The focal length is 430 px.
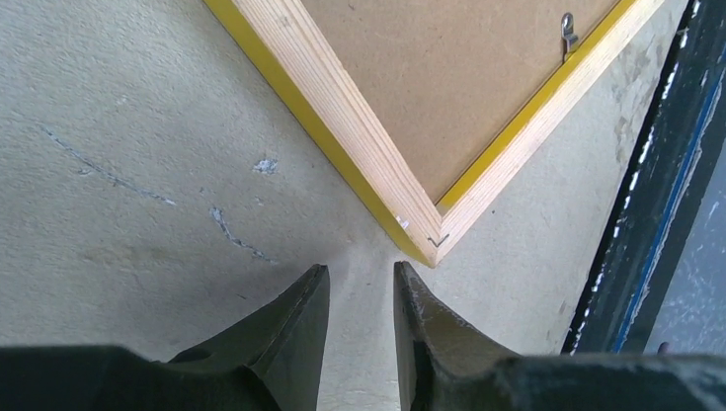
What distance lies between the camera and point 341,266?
0.163 m

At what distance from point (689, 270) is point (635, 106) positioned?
192 millimetres

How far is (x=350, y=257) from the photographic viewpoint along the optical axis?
164 mm

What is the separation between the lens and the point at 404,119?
160 mm

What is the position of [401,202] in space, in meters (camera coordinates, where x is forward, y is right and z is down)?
(0.145, 0.013, -0.001)

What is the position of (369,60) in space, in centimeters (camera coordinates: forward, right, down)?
(14.6, 0.3, -5.0)

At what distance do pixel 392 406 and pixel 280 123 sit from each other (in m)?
0.144

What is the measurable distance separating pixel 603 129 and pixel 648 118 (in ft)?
0.172

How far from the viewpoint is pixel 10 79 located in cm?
10.0

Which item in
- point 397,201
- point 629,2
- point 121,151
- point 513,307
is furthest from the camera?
point 513,307

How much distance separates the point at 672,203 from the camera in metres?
0.295

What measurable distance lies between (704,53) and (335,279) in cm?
29.0

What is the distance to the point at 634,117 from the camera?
249mm

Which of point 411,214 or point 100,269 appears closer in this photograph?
point 100,269

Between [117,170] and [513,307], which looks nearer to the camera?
[117,170]

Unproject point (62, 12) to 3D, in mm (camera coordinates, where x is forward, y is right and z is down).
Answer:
(101, -70, -45)

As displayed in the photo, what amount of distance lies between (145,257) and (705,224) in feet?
1.354

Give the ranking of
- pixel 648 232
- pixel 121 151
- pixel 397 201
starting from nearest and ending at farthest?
pixel 121 151 → pixel 397 201 → pixel 648 232

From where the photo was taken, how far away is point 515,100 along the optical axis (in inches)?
7.42

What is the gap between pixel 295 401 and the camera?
86 millimetres

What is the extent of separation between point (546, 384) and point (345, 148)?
0.104m

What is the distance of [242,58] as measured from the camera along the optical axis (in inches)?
4.89

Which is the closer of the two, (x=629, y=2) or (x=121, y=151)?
(x=121, y=151)
